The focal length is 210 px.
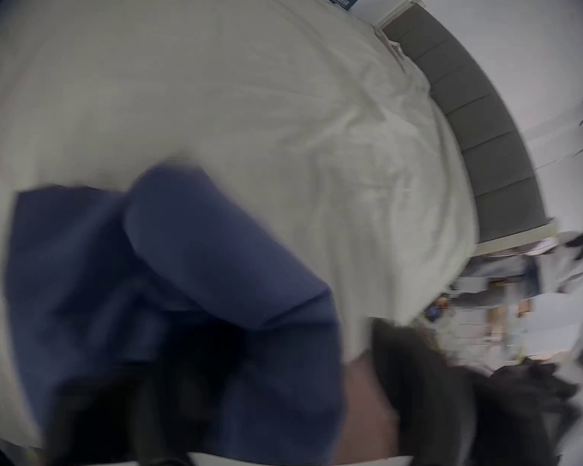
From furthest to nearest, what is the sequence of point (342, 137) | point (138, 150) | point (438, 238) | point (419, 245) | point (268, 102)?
point (438, 238) → point (419, 245) → point (342, 137) → point (268, 102) → point (138, 150)

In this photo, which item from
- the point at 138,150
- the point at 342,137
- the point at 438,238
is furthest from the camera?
the point at 438,238

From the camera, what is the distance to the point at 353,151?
0.276m

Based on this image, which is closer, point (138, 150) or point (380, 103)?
point (138, 150)

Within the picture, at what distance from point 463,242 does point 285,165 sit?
565 millimetres

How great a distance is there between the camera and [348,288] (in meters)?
0.221

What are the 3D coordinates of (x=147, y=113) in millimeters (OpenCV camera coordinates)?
(-128, -103, 141)

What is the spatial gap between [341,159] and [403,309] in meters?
0.241

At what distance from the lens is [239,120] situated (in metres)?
0.190

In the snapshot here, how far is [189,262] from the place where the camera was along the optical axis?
0.215 ft

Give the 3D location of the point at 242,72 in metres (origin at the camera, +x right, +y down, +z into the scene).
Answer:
(-0.061, -0.190, 0.202)

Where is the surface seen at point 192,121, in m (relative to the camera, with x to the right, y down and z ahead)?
(-0.092, -0.101, 0.164)

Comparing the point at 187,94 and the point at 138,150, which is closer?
the point at 138,150

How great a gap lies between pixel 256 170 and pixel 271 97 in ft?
0.343

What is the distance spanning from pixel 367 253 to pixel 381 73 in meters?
0.503

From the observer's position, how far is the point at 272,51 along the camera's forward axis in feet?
0.776

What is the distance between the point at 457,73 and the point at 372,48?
37.0cm

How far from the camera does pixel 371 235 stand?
0.259 metres

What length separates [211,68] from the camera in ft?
0.596

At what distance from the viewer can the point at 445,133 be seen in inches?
21.11

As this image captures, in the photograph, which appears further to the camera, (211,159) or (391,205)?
(391,205)

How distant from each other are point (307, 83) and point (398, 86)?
1.317 ft

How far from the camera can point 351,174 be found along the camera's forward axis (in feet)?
0.864
